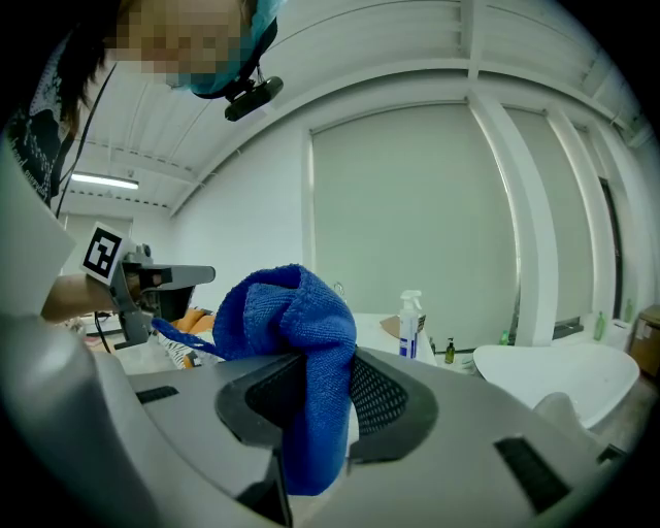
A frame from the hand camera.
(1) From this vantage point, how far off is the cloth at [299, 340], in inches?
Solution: 3.2
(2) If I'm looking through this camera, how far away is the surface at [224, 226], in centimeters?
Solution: 166.5
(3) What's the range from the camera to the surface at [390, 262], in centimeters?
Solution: 106.8
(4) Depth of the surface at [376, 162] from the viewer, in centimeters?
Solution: 108.1
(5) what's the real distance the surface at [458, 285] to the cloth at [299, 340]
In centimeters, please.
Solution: 121.0
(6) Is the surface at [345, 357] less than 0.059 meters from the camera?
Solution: No.
